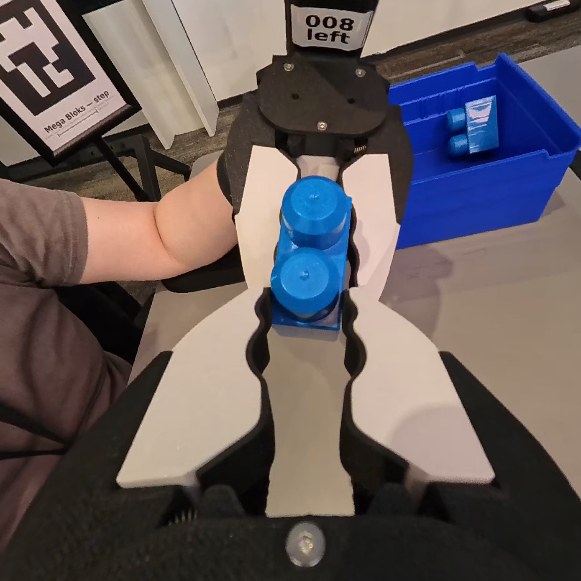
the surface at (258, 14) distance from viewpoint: 2339 millimeters
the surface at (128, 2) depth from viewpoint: 2143 millimeters
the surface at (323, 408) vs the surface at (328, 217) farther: The surface at (323, 408)
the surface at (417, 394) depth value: 77 millimeters
